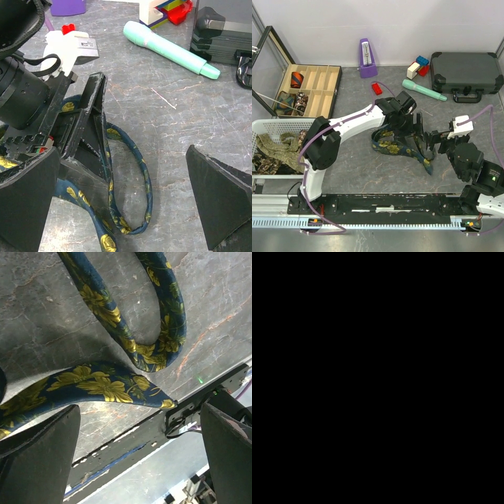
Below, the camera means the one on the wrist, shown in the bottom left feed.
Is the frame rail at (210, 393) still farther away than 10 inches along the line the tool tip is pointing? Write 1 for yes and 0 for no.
0

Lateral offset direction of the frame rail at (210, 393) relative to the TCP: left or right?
right

